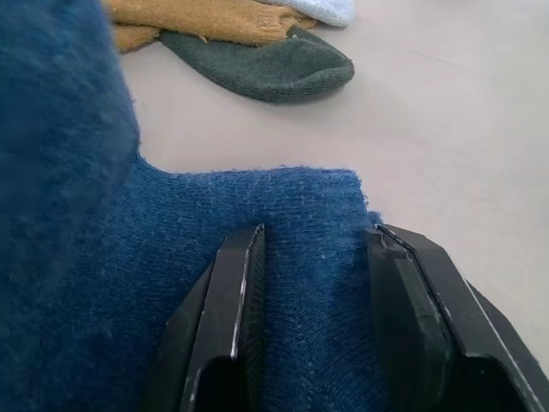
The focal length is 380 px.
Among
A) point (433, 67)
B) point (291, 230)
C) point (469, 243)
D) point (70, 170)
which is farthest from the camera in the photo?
point (433, 67)

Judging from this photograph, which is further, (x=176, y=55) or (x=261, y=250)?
(x=176, y=55)

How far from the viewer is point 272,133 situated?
15.3 centimetres

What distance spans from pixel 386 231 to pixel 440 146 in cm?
9.6

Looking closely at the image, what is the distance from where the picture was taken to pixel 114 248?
91 millimetres

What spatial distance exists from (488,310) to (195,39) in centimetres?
17.6

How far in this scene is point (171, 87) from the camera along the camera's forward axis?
0.532ft

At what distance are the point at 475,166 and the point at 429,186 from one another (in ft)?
0.107

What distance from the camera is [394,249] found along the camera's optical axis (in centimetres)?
7.9

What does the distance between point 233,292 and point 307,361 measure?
0.027 m

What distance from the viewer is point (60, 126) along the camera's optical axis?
69 millimetres

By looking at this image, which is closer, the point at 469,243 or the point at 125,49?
the point at 469,243

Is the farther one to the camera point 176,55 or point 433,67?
point 433,67

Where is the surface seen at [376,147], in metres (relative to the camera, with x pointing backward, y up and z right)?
(-0.160, 0.025, 0.043)

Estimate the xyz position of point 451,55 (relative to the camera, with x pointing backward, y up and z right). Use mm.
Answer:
(-254, 104, 122)

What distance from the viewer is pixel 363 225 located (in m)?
0.103

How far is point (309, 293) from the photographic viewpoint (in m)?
0.092

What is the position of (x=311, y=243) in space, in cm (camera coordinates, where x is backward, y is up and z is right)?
(-9.8, -1.0, 1.0)

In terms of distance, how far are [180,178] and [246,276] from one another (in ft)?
0.158

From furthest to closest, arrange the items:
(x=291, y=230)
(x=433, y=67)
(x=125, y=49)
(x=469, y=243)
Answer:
(x=433, y=67)
(x=125, y=49)
(x=469, y=243)
(x=291, y=230)

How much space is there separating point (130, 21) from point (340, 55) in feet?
0.344

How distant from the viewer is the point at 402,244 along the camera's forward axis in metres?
0.082

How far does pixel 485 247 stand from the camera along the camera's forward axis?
13.2cm
